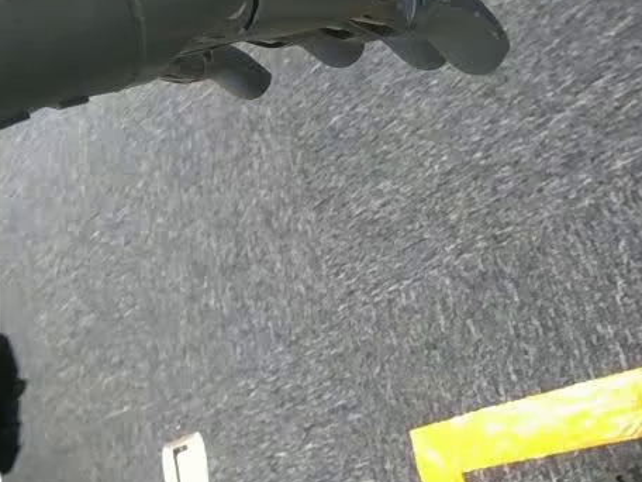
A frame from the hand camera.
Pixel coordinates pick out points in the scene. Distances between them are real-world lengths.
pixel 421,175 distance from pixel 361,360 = 10 inches
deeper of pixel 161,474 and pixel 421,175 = pixel 161,474
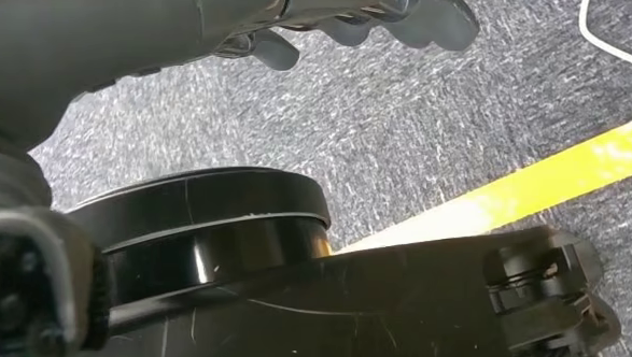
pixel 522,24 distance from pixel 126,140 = 40 inches
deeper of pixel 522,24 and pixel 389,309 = pixel 522,24
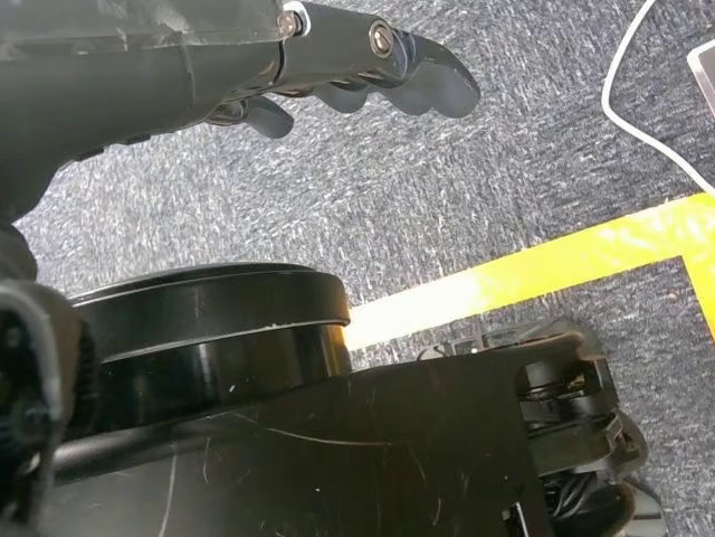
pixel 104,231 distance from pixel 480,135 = 36 inches
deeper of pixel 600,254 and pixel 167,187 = pixel 167,187
